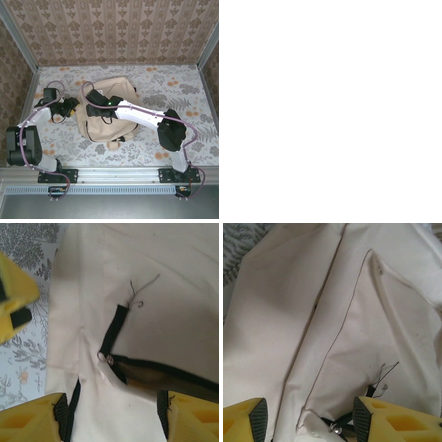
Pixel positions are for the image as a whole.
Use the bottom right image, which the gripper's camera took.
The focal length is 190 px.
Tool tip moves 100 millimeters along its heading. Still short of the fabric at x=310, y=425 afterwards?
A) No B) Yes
A)
